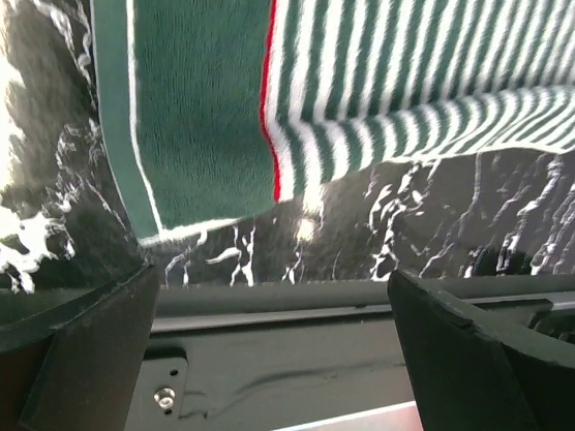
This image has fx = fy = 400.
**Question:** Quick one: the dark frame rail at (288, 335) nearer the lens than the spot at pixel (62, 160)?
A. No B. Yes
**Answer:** A

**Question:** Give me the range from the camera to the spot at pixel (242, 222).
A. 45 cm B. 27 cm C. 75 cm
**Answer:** B

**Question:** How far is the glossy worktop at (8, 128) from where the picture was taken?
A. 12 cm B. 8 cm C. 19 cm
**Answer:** C

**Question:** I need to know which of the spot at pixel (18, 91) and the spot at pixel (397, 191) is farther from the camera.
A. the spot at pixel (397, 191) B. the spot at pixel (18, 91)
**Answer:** A

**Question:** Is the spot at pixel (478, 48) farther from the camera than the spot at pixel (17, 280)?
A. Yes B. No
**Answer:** A

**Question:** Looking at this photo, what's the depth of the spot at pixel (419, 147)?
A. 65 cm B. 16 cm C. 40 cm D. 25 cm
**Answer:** D

